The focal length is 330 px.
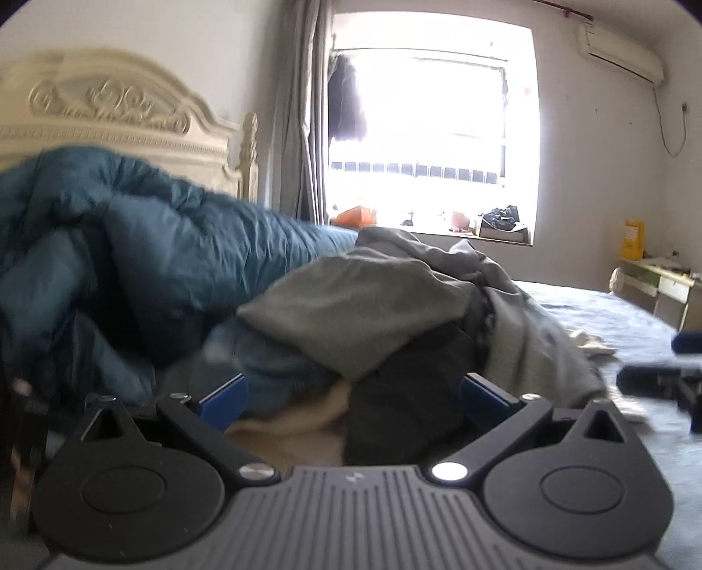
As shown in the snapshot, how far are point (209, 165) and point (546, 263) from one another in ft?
6.86

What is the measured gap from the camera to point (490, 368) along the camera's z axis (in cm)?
37.6

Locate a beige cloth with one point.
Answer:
[290,423]

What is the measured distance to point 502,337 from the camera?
0.41 m

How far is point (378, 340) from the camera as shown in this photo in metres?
0.39

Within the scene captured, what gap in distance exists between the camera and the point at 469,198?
2.44 metres

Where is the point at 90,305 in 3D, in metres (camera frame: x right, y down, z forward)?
(-0.452, 0.019, 0.419)

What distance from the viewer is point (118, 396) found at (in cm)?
37.3

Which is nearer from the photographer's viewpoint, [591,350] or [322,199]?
[591,350]

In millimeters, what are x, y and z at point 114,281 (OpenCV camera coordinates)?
(-427, -23, 462)

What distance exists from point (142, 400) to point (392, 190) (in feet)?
7.83

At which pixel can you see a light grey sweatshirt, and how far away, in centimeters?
(364, 303), 42.5 centimeters

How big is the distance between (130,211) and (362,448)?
584 mm

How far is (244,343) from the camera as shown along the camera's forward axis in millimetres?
477

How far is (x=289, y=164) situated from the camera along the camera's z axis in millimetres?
1955

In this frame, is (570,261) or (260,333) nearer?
(260,333)

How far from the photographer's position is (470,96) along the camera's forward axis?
6.937ft

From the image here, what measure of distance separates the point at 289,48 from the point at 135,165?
1.74m
